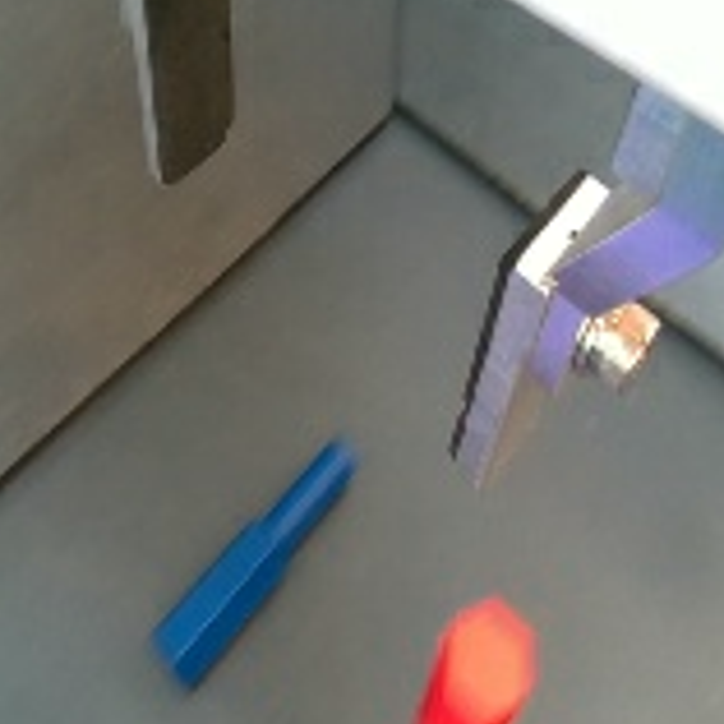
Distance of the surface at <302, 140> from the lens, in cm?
39.1 centimeters
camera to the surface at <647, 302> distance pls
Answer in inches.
15.0 inches
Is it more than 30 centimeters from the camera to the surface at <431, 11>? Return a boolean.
true
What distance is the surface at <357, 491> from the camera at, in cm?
31.9 centimeters
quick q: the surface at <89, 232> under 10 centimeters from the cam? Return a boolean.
false
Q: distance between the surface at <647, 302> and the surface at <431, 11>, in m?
0.171 meters
